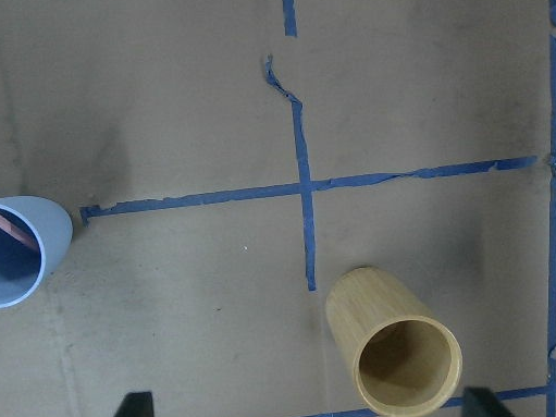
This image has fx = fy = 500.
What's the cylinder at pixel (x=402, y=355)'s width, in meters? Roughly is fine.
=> That'd be about 0.08m.
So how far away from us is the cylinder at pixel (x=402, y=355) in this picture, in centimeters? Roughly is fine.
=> Approximately 45cm.
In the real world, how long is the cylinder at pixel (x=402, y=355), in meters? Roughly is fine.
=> I'd put the cylinder at pixel (x=402, y=355) at 0.14m.
